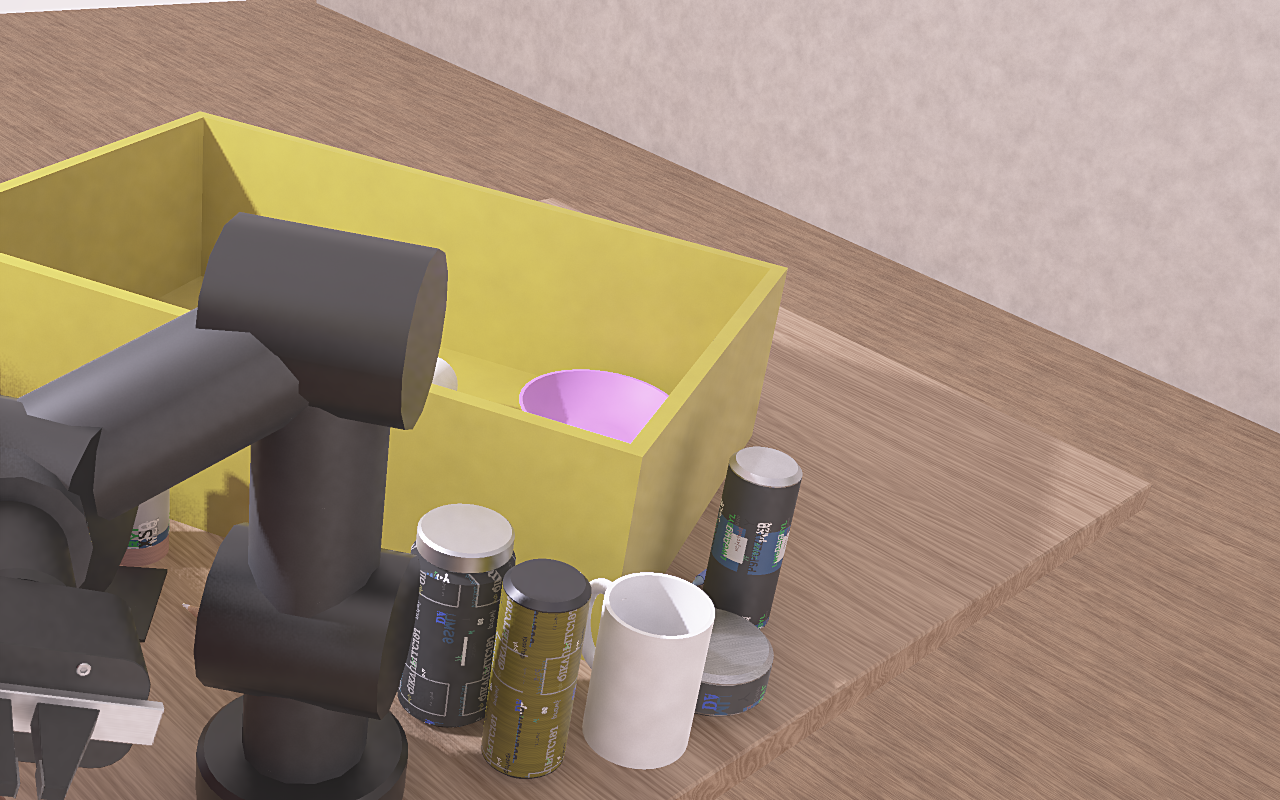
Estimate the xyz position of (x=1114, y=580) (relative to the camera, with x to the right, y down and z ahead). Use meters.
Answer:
(0.951, 0.362, 2.909)

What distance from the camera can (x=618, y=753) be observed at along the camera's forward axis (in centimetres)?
92.1

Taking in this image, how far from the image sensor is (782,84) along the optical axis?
452.8cm

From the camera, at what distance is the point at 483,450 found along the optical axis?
0.97 m

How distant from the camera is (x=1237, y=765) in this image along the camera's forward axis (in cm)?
243.2

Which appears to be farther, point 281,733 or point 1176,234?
point 1176,234

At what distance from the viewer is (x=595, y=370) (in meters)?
1.34

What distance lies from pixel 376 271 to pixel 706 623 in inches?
13.25

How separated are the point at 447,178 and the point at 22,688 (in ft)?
2.97

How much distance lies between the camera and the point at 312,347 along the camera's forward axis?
0.68 meters

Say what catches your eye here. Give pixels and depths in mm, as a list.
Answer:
- mug (645, 668): 889 mm

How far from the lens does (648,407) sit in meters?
1.33

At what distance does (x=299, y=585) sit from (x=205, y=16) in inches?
212.40

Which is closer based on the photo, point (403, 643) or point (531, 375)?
point (403, 643)

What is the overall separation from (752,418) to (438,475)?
0.42 meters

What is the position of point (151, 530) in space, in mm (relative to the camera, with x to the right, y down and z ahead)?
(-345, 92, 1025)

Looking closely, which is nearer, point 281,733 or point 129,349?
point 129,349

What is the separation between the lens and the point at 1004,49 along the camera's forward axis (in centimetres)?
397.2
